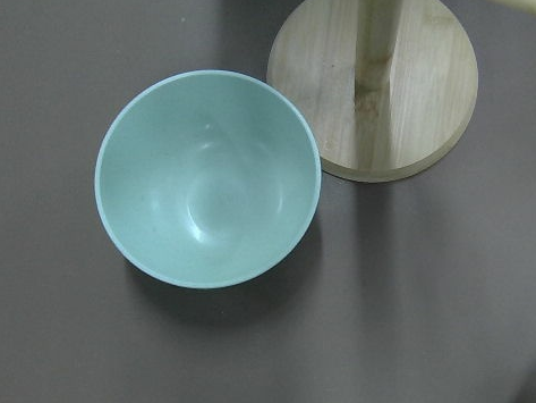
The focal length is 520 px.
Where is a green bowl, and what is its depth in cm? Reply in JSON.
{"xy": [209, 170], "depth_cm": 36.2}
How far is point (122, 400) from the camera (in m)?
0.351
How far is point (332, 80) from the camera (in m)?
0.370
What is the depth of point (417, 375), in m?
0.355
